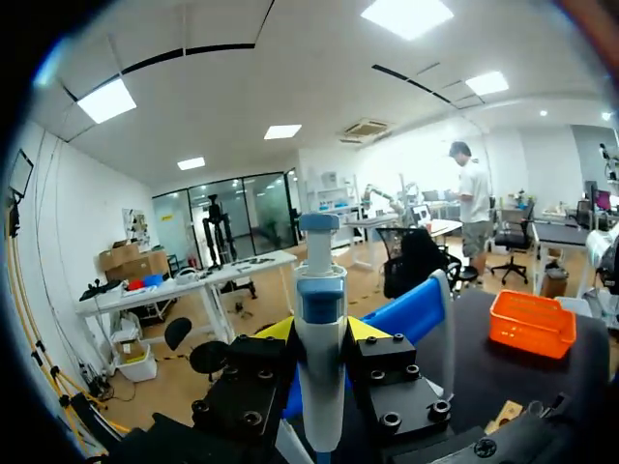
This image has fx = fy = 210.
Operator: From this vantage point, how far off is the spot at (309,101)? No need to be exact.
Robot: 8 ft
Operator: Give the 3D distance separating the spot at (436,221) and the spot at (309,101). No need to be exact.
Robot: 8 ft
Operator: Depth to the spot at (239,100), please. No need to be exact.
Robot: 6 ft
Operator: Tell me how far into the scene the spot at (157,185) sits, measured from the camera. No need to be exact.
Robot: 14 ft
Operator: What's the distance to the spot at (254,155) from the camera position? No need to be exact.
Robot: 14 ft
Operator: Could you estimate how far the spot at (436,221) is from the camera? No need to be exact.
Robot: 7 ft
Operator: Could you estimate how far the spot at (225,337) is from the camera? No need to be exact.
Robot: 6 ft
